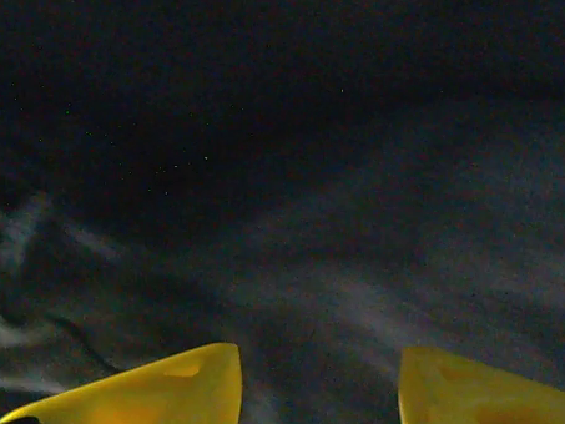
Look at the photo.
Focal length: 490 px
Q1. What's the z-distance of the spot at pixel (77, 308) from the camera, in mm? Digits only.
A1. 111

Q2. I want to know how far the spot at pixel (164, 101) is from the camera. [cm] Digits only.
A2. 9.1

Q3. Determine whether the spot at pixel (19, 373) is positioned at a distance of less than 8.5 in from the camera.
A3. yes

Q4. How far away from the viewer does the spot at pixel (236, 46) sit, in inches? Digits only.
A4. 3.5

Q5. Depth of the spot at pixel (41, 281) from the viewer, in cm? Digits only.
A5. 10.6

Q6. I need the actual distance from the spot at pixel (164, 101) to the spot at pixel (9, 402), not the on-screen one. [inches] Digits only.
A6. 3.3

